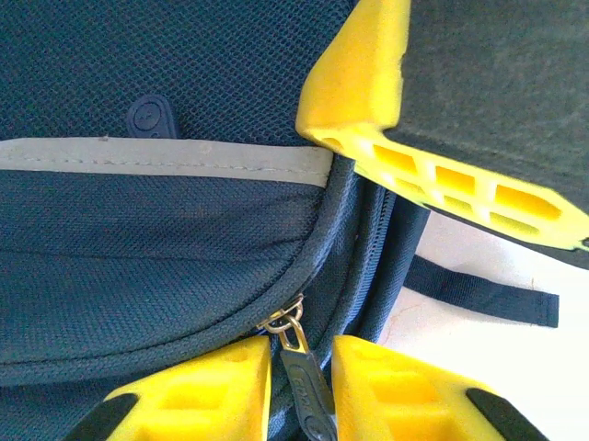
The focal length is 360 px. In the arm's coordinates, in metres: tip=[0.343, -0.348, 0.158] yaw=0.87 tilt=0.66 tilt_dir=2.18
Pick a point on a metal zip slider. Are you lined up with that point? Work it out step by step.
Metal zip slider: pixel (314, 399)
Spot straight below the gripper: (301, 354)
Offset right in the picture ≈ 0.002 m
Offset up in the picture ≈ -0.010 m
Picture right, in the arm's axes = (cos(yaw), sin(yaw)) = (cos(0.87), sin(0.87)) = (0.645, 0.764)
Picture up, in the arm's axes = (-sin(yaw), cos(yaw)) = (-0.764, 0.645)
Move = offset right × picture right + offset up × picture up = 0.002 × (0.645, 0.764) + (-0.010) × (-0.764, 0.645) = (0.009, -0.005) m
Goal = tip + move = (0.343, -0.348) + (0.009, -0.005) = (0.352, -0.353) m
Length of the move = √(0.009² + (-0.005)²) = 0.010 m
Lined up (within 0.02 m)? 0.010 < 0.02, so yes
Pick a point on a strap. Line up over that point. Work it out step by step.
Strap: pixel (473, 293)
Spot straight below the gripper: (301, 354)
Offset right in the picture ≈ 0.151 m
Offset up in the picture ≈ 0.011 m
Picture right, in the arm's axes = (cos(yaw), sin(yaw)) = (cos(0.87), sin(0.87)) = (0.645, 0.764)
Picture up, in the arm's axes = (-sin(yaw), cos(yaw)) = (-0.764, 0.645)
Move = offset right × picture right + offset up × picture up = 0.151 × (0.645, 0.764) + 0.011 × (-0.764, 0.645) = (0.089, 0.122) m
Goal = tip + move = (0.343, -0.348) + (0.089, 0.122) = (0.432, -0.226) m
Length of the move = √(0.089² + 0.122²) = 0.151 m
Lined up before the move (within 0.02 m)? 0.151 ≥ 0.02, so no
